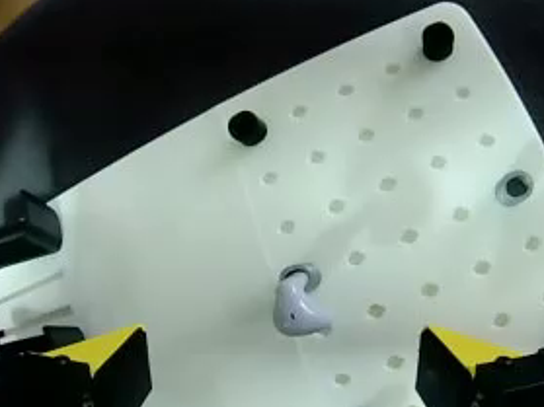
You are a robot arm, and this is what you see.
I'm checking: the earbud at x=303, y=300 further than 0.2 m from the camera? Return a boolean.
false
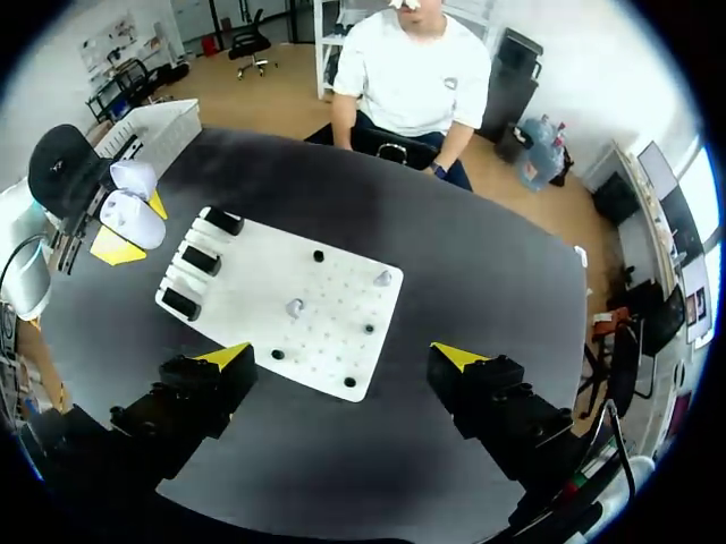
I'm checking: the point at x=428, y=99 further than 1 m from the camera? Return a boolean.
false
